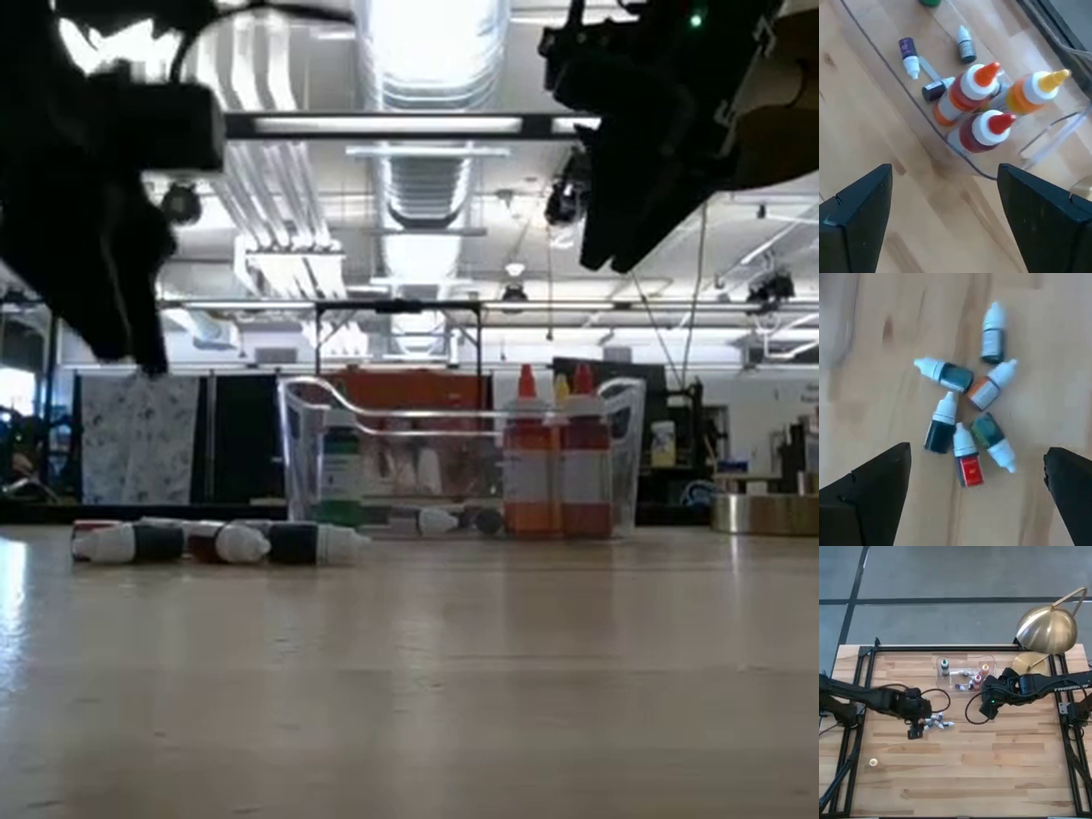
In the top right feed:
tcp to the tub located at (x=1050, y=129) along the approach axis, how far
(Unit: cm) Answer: That'd be 21.7 cm.
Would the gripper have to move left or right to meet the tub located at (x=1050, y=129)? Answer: I'm going with right.
